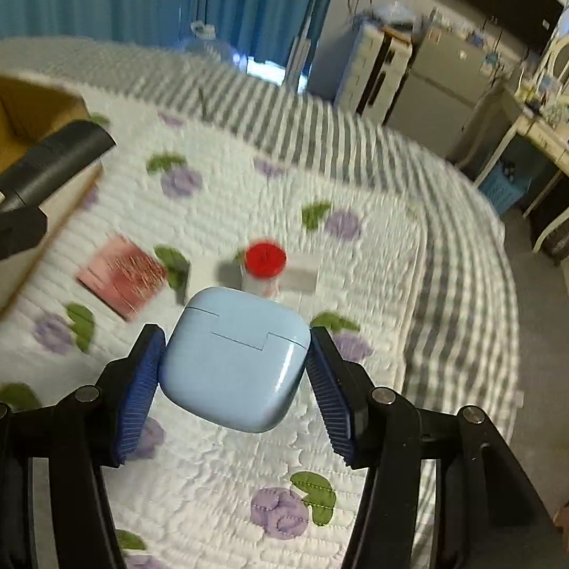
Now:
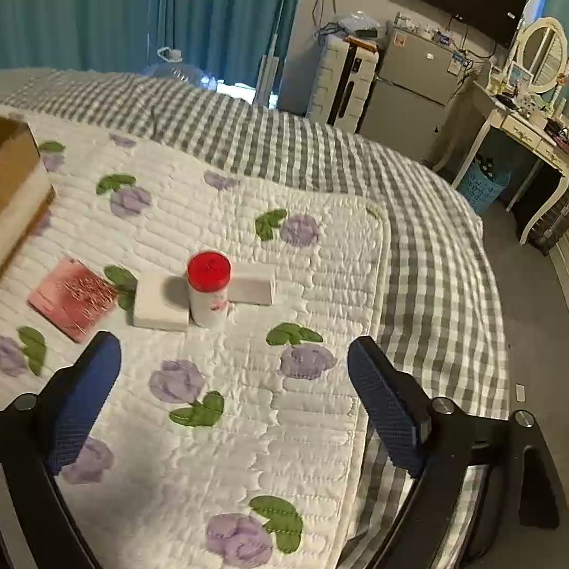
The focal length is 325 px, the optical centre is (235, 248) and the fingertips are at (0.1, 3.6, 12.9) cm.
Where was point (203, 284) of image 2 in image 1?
[258, 271]
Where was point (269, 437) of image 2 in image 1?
[309, 418]
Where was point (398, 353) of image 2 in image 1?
[426, 348]
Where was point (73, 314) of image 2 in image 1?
[124, 292]
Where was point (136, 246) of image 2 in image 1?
[186, 228]
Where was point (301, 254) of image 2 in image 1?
[344, 248]
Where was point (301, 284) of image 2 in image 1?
[342, 277]
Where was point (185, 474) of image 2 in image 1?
[230, 450]
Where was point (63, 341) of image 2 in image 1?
[113, 320]
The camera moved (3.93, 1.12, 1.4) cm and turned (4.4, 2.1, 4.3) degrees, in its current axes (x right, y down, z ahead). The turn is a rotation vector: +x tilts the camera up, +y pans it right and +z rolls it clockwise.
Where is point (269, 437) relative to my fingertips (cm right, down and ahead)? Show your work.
Same point in image 1: (309, 418)
Lens distortion: too large to triangulate
Estimated depth ≈ 22.2 cm
Right of the camera ≈ 2.7 cm
Down from the camera ≈ 14.8 cm
Offset = (right, down, depth) - fingertips = (2.7, 14.8, 22.2) - (0.1, 3.6, 12.9) = (2.6, 11.2, 9.3) cm
Would the fingertips close on that exact spot? no
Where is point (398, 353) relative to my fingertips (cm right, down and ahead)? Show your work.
Same point in image 1: (426, 348)
Lens distortion: too large to triangulate
Estimated depth ≈ 24.9 cm
Right of the camera ≈ 14.4 cm
Down from the camera ≈ 9.2 cm
Offset = (right, down, depth) - fingertips = (14.4, 9.2, 24.9) - (0.1, 3.6, 12.9) = (14.3, 5.6, 12.0) cm
Would the fingertips close on that exact spot? no
